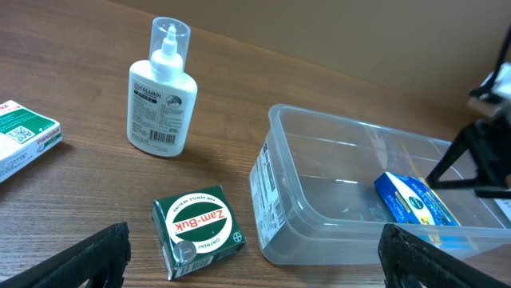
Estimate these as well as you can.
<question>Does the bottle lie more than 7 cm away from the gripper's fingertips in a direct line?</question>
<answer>Yes.</answer>
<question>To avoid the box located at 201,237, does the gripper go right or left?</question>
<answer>Right.</answer>
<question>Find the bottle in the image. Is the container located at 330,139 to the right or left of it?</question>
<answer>Right.</answer>
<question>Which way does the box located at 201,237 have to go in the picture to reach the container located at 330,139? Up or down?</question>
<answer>Up.</answer>
